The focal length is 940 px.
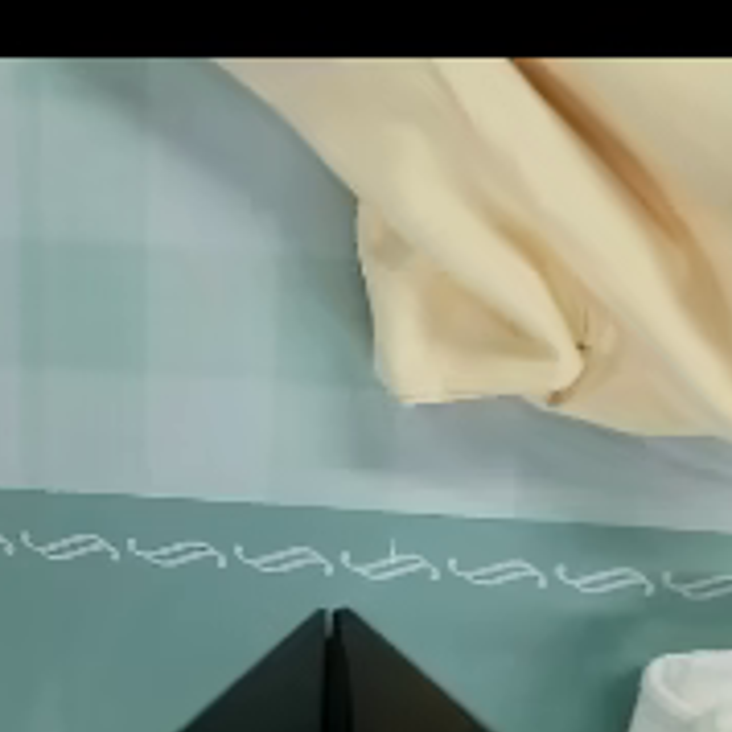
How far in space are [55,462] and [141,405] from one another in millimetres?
36

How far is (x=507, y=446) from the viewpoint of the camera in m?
0.32

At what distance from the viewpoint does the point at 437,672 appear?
32.3cm

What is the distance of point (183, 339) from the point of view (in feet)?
0.99

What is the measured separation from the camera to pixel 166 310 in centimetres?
29.9

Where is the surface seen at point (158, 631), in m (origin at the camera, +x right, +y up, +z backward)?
(-0.073, -0.093, -0.320)

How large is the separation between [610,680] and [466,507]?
0.256 ft

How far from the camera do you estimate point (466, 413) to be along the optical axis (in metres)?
0.31

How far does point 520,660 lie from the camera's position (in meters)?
0.32

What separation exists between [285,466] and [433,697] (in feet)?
0.56

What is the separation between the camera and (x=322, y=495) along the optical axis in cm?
31.4

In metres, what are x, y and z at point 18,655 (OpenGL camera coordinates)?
(-0.123, -0.102, -0.321)

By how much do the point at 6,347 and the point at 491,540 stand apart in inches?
6.77

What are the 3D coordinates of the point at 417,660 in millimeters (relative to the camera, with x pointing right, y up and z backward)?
(18, -103, -322)

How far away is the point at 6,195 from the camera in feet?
0.96

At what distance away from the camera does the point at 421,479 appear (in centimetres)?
31.4

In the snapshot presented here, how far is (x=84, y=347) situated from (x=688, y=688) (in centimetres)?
21.9

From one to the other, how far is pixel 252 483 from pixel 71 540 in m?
0.07
